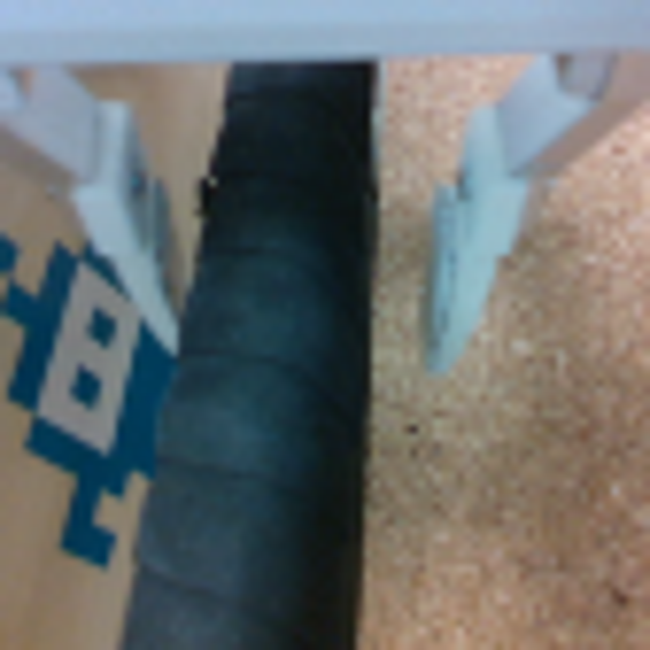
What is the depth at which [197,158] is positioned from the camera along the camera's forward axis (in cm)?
20.3

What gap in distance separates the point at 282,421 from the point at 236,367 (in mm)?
13

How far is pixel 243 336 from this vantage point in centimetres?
14.3

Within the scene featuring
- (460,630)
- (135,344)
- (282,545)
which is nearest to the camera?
(282,545)

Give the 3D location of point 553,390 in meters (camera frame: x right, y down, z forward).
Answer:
(0.070, 0.020, 0.258)

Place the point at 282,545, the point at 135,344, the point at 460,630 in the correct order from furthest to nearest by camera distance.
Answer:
1. the point at 460,630
2. the point at 135,344
3. the point at 282,545

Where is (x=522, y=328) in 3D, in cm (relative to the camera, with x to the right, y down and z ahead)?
(6.3, 0.1, 27.0)

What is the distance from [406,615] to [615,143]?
0.583ft

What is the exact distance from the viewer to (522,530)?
240mm

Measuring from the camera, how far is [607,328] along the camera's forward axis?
0.261 meters

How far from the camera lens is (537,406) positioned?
0.257 meters

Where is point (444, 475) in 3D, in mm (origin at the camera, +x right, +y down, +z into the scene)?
(35, 47, 256)

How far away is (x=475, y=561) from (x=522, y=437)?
0.041m

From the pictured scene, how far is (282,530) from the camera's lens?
0.128m

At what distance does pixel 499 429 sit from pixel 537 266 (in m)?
0.060

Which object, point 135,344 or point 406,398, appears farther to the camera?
point 406,398

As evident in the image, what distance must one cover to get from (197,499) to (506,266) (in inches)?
7.10

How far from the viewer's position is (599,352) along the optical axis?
0.258 meters

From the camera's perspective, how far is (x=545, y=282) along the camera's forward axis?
0.905 feet

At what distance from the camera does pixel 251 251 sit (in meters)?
0.152

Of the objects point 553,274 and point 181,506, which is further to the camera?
point 553,274

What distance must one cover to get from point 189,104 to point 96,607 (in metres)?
0.119

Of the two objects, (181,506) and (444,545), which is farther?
(444,545)
